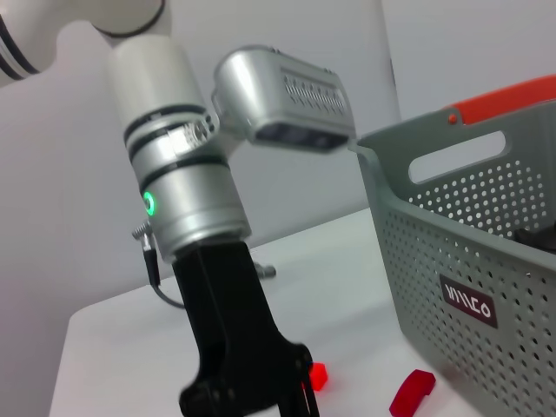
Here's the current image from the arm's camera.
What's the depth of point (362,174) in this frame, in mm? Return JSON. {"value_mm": 461}
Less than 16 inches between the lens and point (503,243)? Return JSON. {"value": true}
